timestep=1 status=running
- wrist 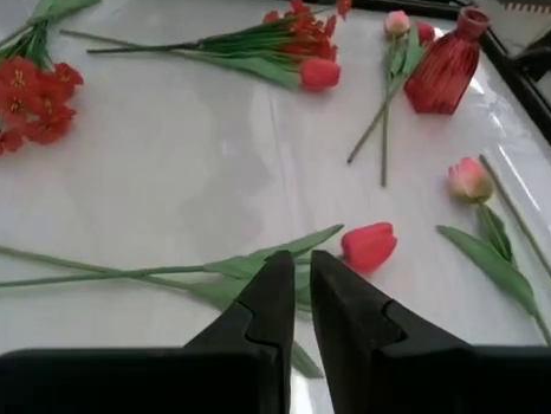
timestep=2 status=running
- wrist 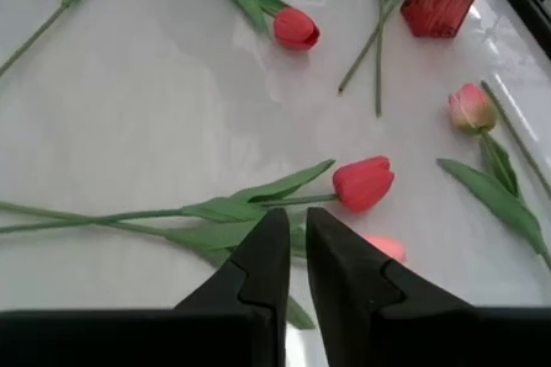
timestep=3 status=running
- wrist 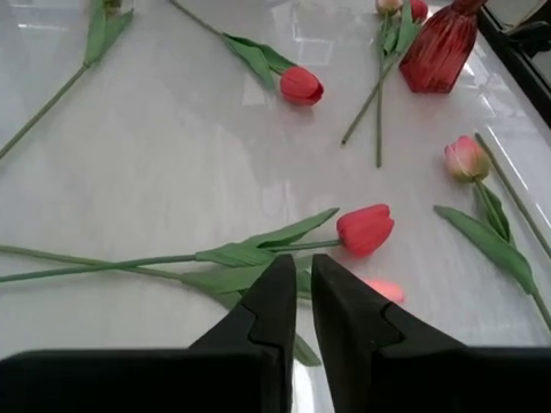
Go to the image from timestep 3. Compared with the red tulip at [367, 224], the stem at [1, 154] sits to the left in the photo.
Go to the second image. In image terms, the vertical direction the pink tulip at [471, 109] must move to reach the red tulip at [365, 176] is down.
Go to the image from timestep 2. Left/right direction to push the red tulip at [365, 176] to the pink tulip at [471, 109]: right.
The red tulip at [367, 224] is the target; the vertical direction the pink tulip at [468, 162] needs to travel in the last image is down.
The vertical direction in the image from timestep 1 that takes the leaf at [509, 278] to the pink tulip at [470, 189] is up.
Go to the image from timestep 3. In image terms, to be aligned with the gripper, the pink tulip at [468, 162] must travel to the left.
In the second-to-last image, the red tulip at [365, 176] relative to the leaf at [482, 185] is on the left.
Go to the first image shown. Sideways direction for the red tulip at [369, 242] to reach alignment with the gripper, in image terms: left.
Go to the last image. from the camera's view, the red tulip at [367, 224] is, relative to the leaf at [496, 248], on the left.
